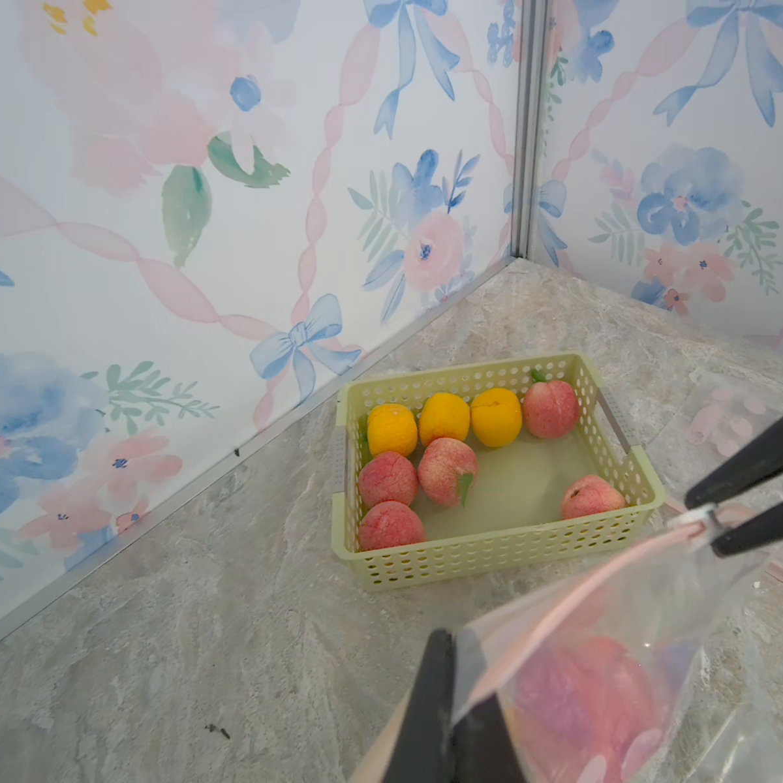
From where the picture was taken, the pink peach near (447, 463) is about 0.448 meters away.
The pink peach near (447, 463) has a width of 0.057 meters.
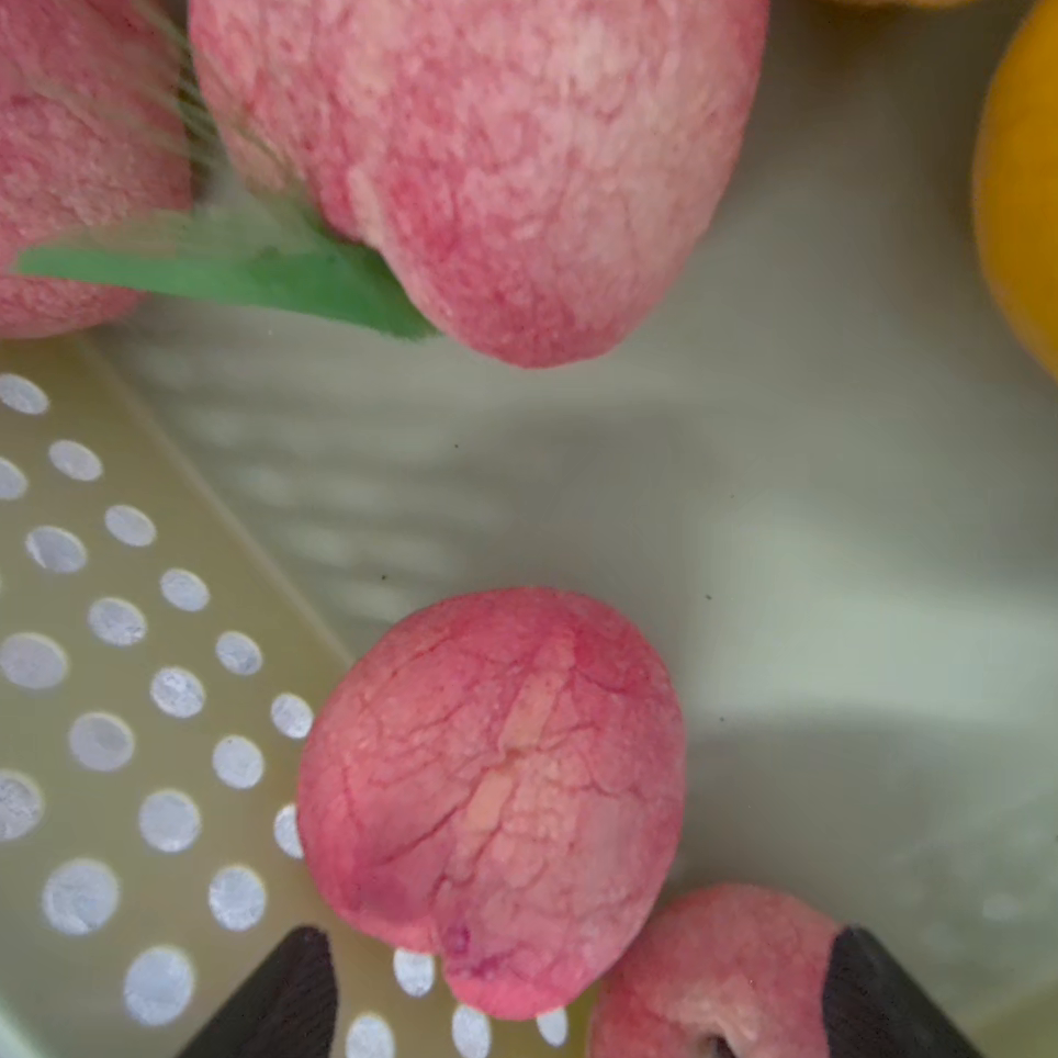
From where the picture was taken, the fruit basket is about 0.114 meters away.
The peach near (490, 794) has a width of 0.056 meters.
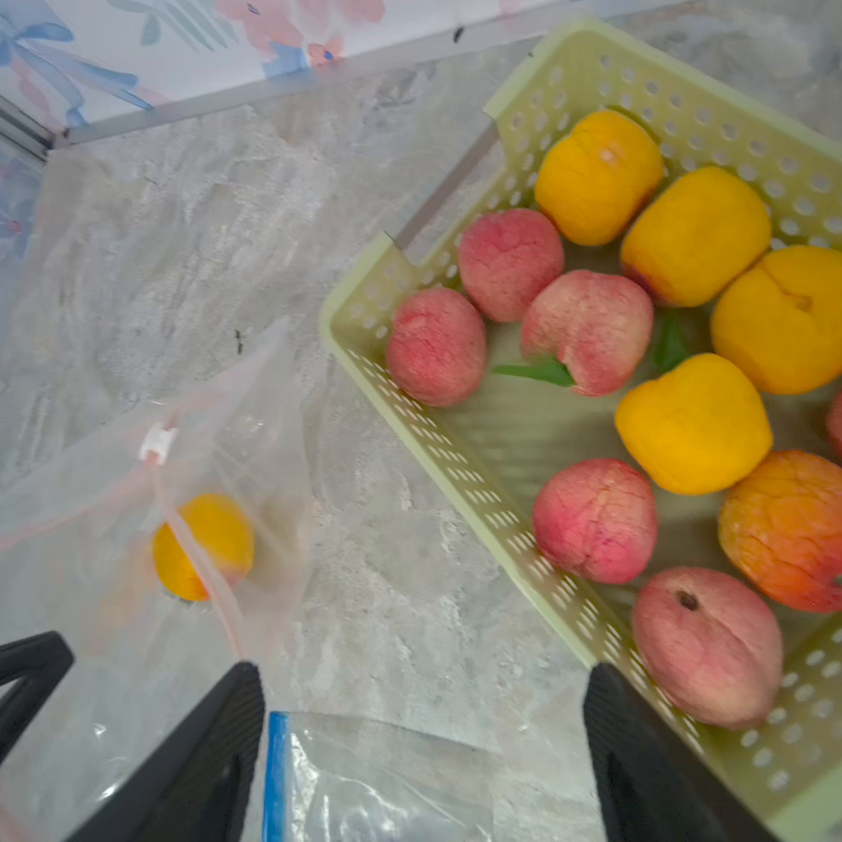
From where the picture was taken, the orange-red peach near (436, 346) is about 0.277 meters away.
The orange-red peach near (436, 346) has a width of 0.059 meters.
